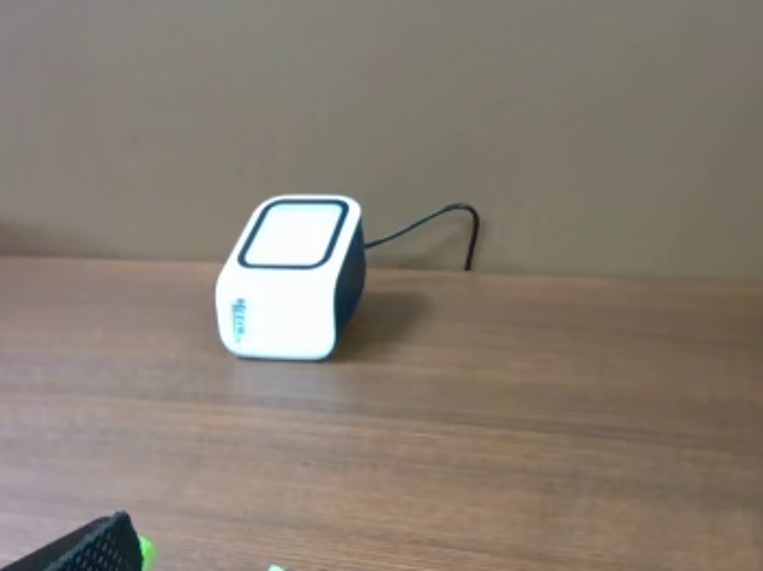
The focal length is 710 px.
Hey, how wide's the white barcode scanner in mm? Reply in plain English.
It's about 103 mm across.
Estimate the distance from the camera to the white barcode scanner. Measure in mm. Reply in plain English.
I'd estimate 492 mm.
